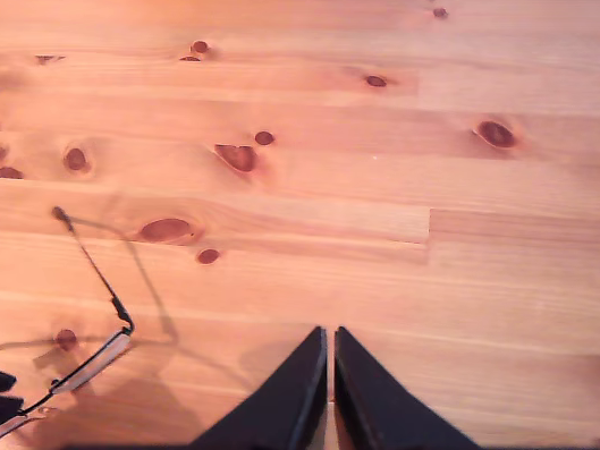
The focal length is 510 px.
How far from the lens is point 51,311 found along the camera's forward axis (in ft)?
1.15

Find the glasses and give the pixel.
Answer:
(89, 362)

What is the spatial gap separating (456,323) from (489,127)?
0.552ft

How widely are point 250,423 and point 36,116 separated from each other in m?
0.45

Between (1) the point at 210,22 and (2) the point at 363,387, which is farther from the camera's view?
(1) the point at 210,22

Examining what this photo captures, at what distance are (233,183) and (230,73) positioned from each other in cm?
12.4

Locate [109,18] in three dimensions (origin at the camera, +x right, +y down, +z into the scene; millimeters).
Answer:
(-188, -204, 524)

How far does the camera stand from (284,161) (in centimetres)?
40.1

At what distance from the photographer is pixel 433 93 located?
42.3 cm

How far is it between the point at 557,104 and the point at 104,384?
1.266ft

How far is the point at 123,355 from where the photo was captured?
32.9cm

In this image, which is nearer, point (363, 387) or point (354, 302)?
point (363, 387)

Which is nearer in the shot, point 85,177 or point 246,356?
point 246,356

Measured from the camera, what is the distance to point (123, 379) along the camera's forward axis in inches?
12.61

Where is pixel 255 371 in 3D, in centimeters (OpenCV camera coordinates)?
(-2.7, 8.9, 31.3)

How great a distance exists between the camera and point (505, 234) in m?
0.34

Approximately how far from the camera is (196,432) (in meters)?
0.30

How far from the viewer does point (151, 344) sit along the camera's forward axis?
1.084 feet
